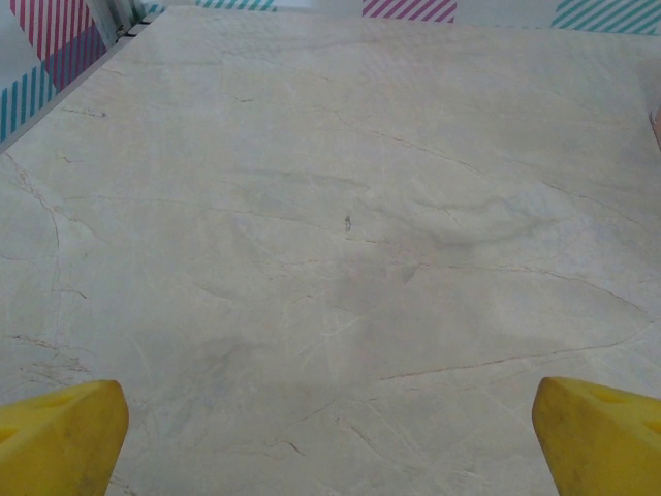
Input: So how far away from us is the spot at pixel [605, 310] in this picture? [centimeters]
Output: 17.2 cm
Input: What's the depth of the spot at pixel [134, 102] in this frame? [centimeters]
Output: 28.8 cm
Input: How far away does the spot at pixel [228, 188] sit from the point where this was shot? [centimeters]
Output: 22.7 cm
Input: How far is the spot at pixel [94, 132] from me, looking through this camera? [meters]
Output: 0.265 m
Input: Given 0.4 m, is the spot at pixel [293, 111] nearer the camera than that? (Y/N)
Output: Y
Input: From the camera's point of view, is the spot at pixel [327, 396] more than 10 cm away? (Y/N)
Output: Y
